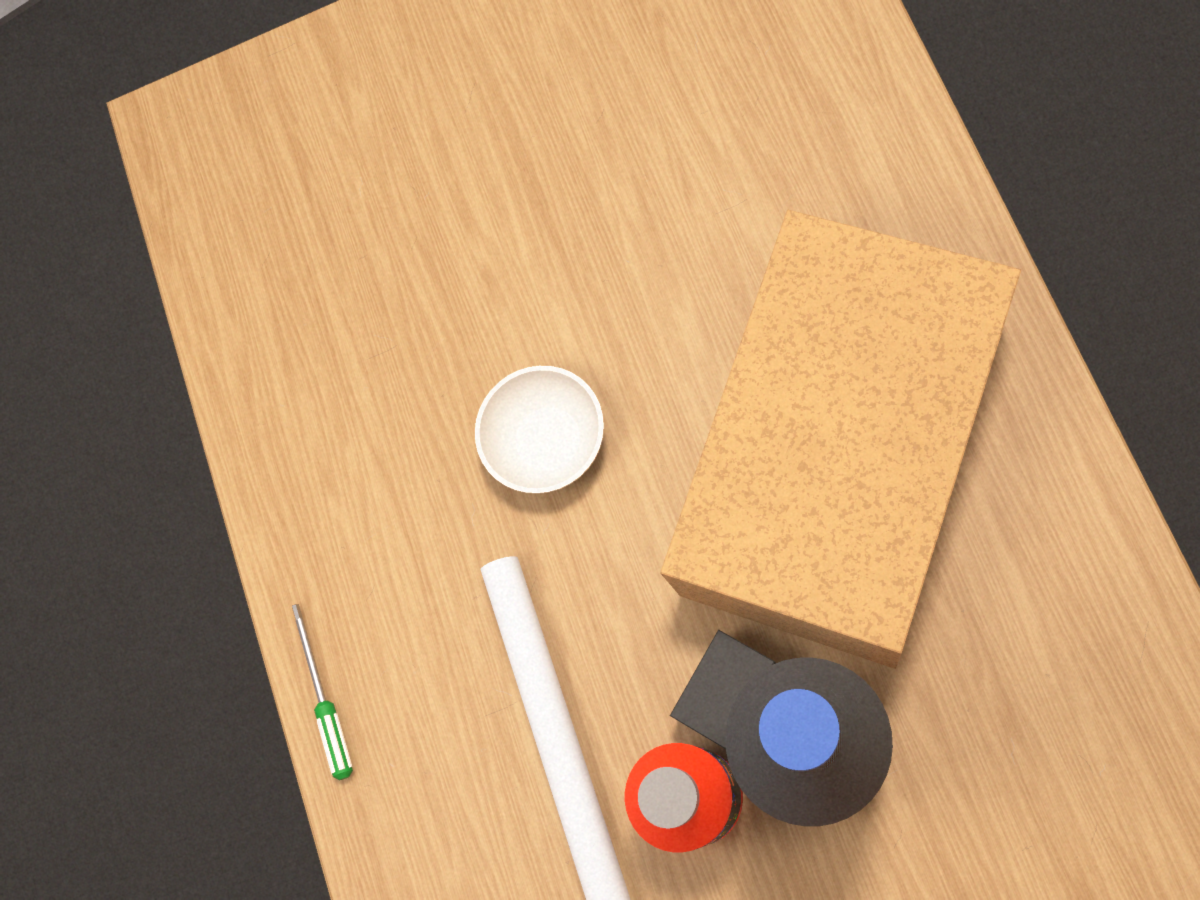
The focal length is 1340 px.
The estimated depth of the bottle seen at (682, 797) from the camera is 0.673 metres.
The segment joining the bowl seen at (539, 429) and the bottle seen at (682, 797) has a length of 0.282 metres.
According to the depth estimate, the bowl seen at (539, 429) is 0.868 metres from the camera.
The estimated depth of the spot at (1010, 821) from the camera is 0.763 metres.
